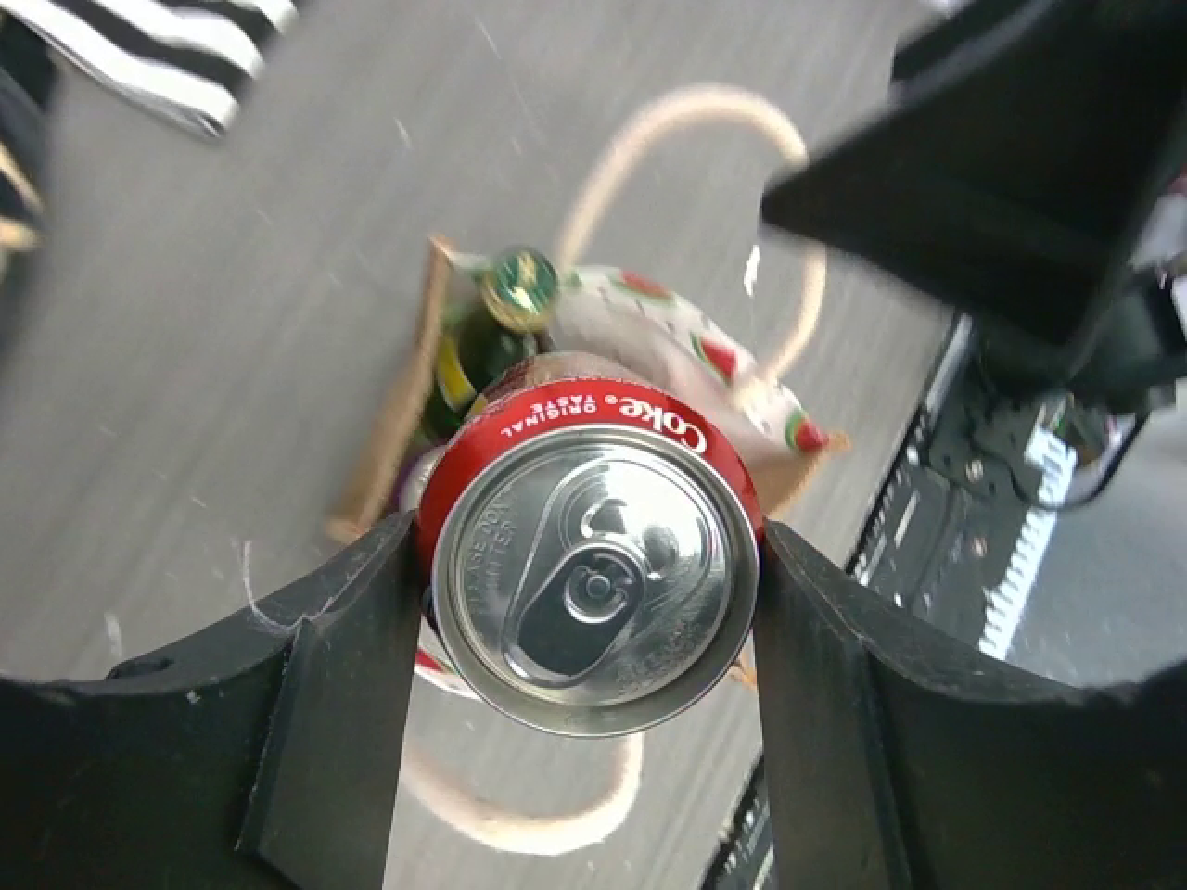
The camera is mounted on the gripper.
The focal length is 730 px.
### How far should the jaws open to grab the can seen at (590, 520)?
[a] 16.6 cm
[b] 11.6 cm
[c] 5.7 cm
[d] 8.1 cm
c

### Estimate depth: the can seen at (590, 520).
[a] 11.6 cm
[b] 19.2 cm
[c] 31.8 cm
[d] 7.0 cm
a

